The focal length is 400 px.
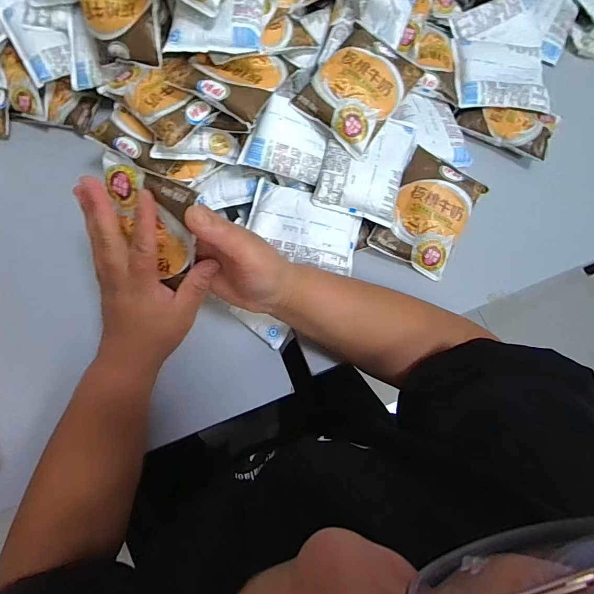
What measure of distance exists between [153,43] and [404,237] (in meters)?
0.343

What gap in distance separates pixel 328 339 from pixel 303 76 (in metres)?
0.311

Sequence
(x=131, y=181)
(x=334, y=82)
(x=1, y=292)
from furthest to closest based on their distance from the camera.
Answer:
(x=1, y=292) → (x=334, y=82) → (x=131, y=181)

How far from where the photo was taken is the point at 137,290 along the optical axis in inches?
13.49

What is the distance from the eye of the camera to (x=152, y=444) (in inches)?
15.56

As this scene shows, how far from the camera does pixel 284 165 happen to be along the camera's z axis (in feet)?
1.432

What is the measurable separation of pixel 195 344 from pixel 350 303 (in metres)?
0.178

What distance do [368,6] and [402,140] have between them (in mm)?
150

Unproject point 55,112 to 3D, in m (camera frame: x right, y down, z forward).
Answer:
(-0.311, -0.238, 0.509)

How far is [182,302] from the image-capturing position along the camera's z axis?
358 mm

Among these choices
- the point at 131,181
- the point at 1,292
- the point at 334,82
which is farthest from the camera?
the point at 1,292

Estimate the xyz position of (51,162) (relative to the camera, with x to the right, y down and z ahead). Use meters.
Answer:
(-0.323, -0.177, 0.520)

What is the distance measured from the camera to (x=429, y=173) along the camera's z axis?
17.90 inches

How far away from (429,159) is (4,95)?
1.796 feet

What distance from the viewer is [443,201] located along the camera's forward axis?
45.0 cm

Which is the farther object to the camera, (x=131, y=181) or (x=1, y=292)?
(x=1, y=292)

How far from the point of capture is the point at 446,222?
45.3cm

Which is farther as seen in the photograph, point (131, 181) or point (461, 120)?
point (461, 120)

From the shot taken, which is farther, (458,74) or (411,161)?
(458,74)

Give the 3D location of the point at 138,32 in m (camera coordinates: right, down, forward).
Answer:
(-0.167, -0.278, 0.416)

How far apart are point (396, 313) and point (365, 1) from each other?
348mm

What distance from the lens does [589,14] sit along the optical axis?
56.5 cm

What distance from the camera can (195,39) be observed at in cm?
38.4
